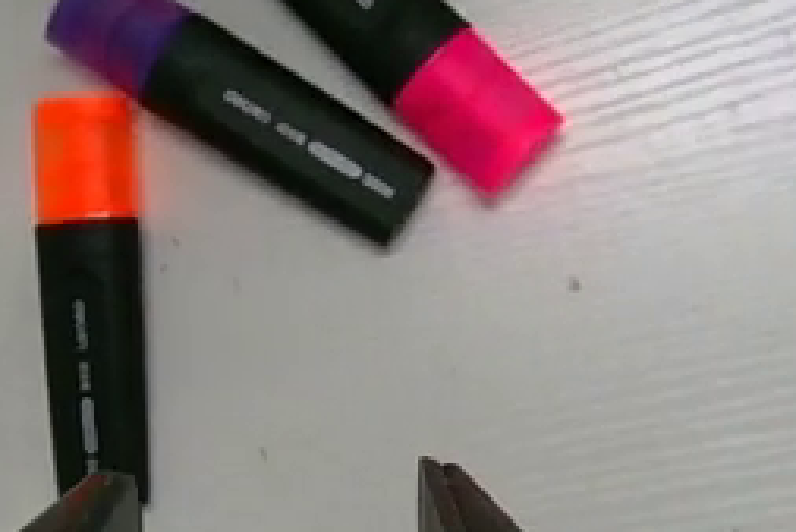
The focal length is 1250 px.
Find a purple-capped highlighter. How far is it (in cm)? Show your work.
Pixel: (212, 86)
Edge pixels: (211, 147), (264, 58)
Size in pixels = sqrt((264 - 211)^2 + (147 - 58)^2) = 104 px
Real size ≈ 2.5 cm
Depth = focal length * real size / size in pixels = 1250 * 2.5 / 104 = 30.0 cm
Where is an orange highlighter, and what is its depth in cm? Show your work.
Pixel: (86, 168)
Edge pixels: (42, 302), (142, 297)
Size in pixels = sqrt((142 - 42)^2 + (302 - 297)^2) = 100 px
Real size ≈ 2.5 cm
Depth = focal length * real size / size in pixels = 1250 * 2.5 / 100 = 31.2 cm
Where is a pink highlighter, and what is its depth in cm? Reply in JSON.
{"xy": [394, 33], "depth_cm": 29.5}
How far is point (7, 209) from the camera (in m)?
0.332
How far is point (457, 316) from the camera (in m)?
0.305
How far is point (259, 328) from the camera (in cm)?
31.6
